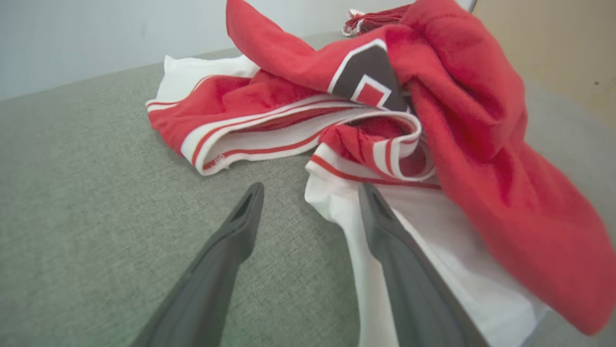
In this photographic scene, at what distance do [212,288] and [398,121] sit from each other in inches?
4.46

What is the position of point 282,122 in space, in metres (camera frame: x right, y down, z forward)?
(-0.017, -0.040, 0.153)

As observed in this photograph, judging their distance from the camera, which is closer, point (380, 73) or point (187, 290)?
point (187, 290)

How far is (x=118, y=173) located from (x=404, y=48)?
0.560ft

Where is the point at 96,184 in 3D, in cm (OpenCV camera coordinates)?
(-11.0, 0.1, 11.6)

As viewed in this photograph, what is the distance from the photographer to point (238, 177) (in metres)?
0.137

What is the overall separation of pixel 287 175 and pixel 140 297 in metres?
0.092

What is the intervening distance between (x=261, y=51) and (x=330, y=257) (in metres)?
0.136

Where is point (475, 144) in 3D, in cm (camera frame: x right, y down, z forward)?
(8.0, -1.8, 10.9)

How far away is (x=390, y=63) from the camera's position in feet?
0.388

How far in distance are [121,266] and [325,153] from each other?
107 mm

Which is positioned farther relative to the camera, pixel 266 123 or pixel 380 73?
pixel 266 123

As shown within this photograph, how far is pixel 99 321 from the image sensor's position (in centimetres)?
8.1

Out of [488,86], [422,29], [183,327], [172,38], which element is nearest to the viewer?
[183,327]

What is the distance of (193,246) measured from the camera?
0.340ft

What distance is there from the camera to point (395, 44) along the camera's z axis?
0.126m

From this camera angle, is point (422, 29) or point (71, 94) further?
point (71, 94)

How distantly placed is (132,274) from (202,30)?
47.4 cm

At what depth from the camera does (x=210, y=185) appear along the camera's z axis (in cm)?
12.8

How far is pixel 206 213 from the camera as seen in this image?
0.116 m

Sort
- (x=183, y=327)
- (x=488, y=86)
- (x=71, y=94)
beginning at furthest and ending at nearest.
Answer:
1. (x=71, y=94)
2. (x=488, y=86)
3. (x=183, y=327)

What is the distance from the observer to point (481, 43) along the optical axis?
108 millimetres

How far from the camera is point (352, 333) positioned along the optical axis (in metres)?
0.094
